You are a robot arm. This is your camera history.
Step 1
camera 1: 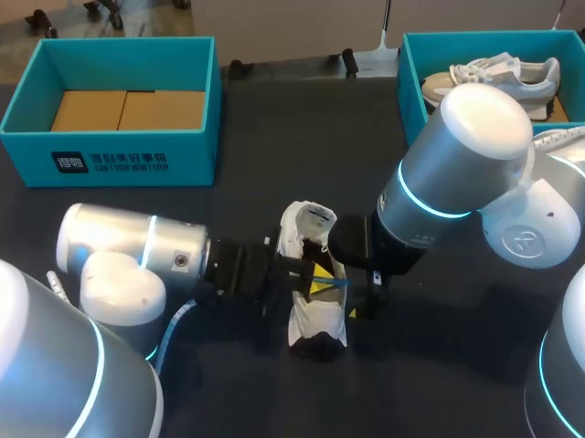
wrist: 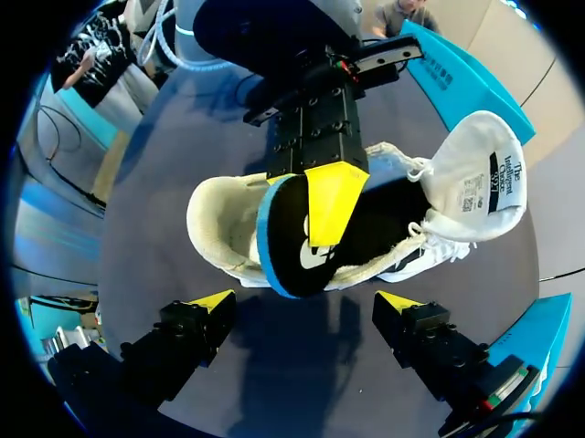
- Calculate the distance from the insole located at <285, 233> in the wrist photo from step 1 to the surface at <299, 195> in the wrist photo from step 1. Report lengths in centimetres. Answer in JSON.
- {"value_cm": 1.8}
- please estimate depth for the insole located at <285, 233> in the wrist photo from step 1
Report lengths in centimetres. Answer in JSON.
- {"value_cm": 7.7}
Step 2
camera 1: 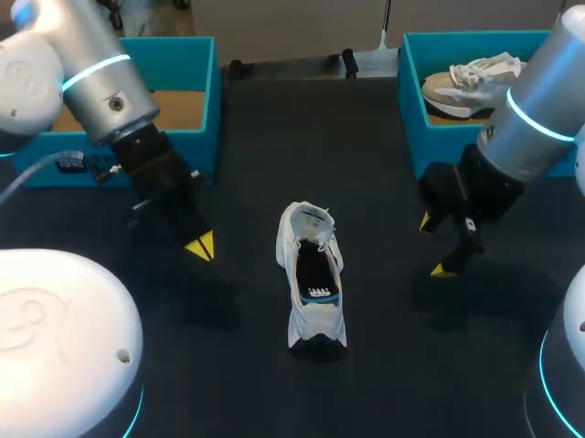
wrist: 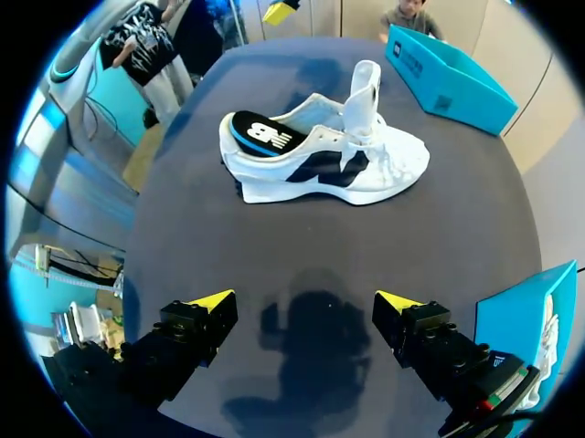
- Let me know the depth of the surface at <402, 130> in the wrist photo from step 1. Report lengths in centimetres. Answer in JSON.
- {"value_cm": 25.6}
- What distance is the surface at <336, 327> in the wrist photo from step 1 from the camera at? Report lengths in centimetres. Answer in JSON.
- {"value_cm": 17.6}
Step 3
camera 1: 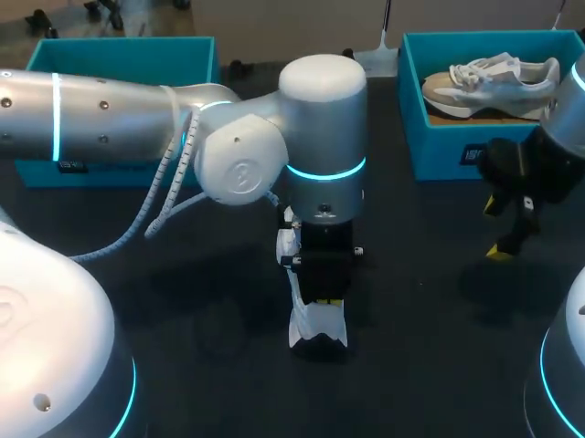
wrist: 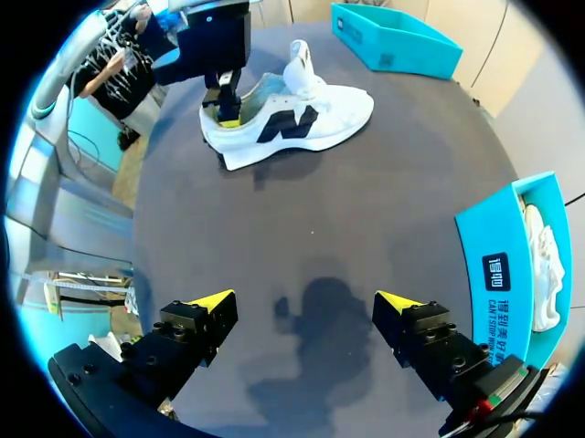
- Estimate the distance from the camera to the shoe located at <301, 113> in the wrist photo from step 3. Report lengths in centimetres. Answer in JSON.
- {"value_cm": 24.7}
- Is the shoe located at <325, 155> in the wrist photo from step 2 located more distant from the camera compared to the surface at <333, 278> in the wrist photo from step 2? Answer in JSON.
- {"value": false}
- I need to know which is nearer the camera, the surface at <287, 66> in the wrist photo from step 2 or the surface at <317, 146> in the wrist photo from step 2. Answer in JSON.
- {"value": "surface at <317, 146> in the wrist photo from step 2"}
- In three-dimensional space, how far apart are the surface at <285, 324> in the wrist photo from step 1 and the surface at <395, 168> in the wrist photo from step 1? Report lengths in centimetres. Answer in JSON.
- {"value_cm": 17.0}
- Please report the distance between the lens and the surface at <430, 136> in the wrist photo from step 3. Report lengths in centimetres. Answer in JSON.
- {"value_cm": 29.9}
